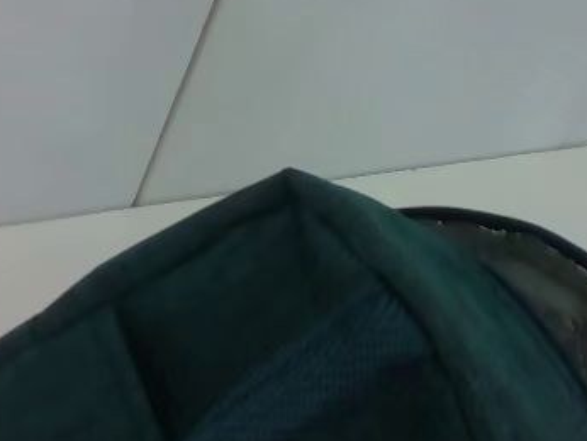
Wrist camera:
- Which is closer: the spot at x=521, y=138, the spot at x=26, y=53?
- the spot at x=26, y=53
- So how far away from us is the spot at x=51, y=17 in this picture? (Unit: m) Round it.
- 0.41 m
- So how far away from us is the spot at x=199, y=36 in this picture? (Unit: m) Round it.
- 0.47 m
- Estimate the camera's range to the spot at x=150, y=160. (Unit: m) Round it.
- 0.51 m
